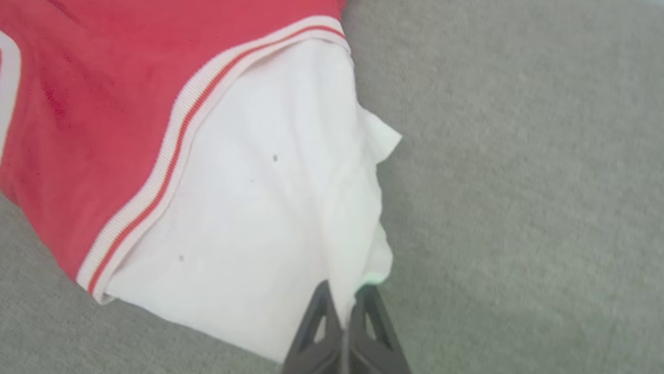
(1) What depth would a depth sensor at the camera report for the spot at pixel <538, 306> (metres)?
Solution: 0.171 m
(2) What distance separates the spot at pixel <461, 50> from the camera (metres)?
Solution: 0.226 m
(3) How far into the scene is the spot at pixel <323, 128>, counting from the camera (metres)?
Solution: 0.145 m
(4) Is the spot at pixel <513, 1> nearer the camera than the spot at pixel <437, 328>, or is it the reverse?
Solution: the spot at pixel <437, 328>
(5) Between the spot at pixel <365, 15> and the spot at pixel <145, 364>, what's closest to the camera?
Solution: the spot at pixel <145, 364>
